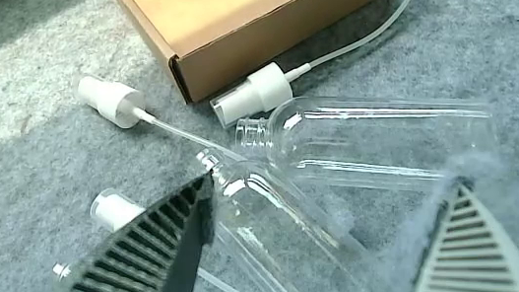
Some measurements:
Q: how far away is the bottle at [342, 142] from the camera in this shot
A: 23.0 cm
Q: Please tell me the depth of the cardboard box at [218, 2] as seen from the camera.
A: 29.7 cm
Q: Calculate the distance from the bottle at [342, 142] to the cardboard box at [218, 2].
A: 12.9 cm
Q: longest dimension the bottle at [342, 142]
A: 12.6 cm
